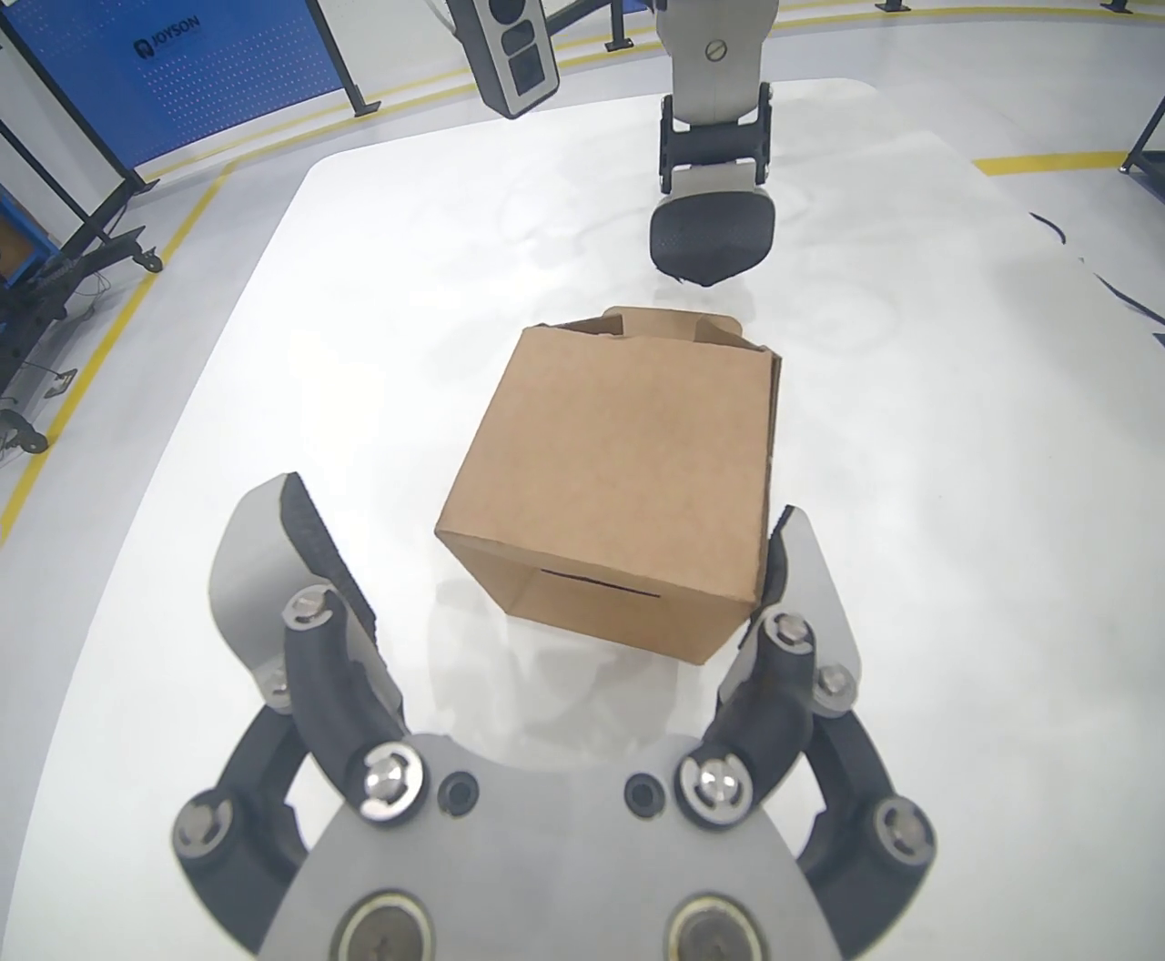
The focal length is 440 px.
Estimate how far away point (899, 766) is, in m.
0.136
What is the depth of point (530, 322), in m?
0.274
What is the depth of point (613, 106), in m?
0.421
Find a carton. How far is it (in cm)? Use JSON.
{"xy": [608, 501], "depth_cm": 11.2}
